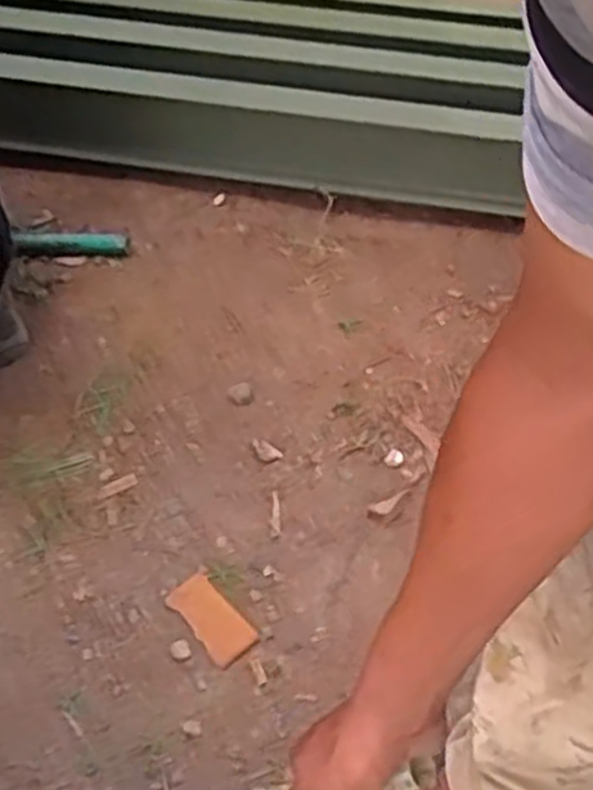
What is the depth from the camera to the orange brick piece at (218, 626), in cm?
110.1
